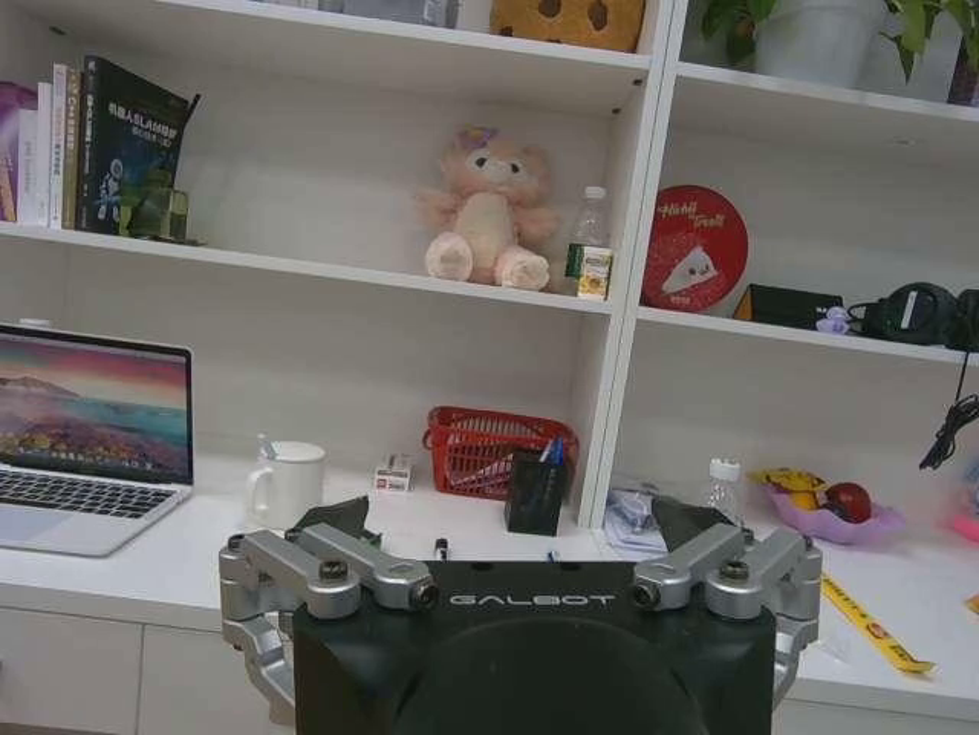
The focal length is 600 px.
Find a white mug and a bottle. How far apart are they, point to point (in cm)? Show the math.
White mug: pixel (286, 483), depth ≈ 76.5 cm
Bottle: pixel (589, 233), depth ≈ 96.5 cm
Offset across the image ≈ 55.9 cm
Depth offset = 96.5 - 76.5 = 20.0 cm
Total distance = √(offset across the image² + depth offset²) = √(55.9² + 20.0²) = 59.4 cm
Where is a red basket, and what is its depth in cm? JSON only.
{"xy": [470, 443], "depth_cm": 96.0}
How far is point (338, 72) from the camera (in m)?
1.011
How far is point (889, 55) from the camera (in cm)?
101.5
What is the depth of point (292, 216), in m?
1.097
